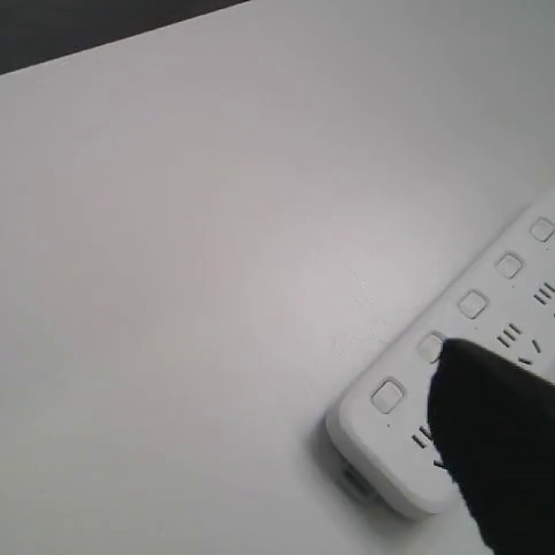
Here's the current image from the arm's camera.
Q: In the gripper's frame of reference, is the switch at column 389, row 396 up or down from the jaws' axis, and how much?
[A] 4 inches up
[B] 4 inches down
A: [B] 4 inches down
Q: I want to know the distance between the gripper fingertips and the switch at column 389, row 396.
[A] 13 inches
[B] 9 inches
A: [B] 9 inches
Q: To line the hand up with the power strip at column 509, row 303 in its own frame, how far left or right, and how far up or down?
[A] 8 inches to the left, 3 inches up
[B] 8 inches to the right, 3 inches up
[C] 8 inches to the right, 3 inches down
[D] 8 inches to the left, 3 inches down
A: [C] 8 inches to the right, 3 inches down
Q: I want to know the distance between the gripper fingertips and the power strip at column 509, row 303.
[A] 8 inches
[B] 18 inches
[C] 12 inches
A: [C] 12 inches
